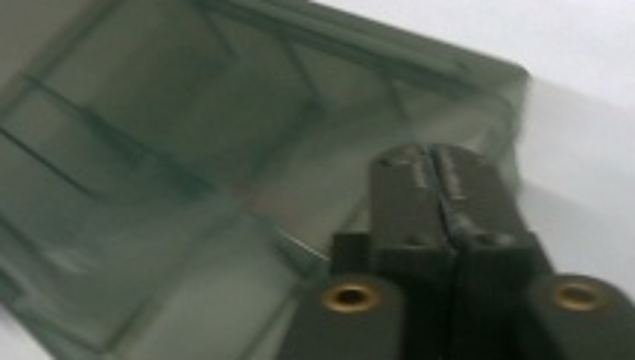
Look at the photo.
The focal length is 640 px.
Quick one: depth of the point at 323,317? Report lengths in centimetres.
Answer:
Around 7.0 cm
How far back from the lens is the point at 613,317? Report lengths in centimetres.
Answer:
Around 6.6 cm
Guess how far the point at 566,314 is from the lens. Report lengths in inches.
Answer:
Around 2.7 in
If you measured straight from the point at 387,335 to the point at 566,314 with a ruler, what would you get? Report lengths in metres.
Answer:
Around 0.020 m
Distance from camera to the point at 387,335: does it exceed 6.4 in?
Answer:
No
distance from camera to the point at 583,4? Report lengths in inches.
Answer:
Around 9.4 in
